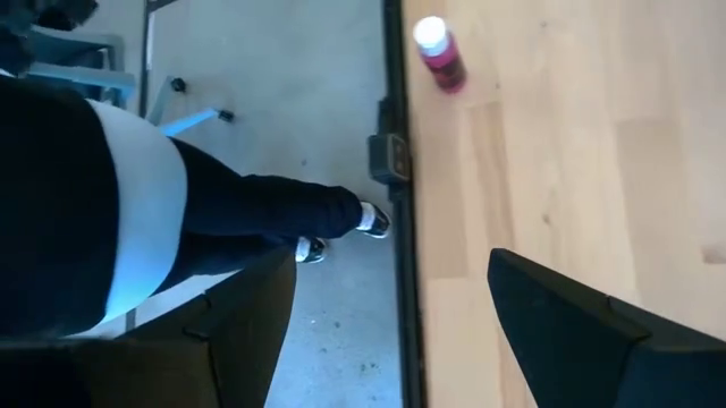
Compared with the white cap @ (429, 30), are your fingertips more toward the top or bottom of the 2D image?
bottom
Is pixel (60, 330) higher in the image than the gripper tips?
no
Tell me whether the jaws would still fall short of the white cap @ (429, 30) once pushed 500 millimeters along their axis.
no
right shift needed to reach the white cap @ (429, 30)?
yes
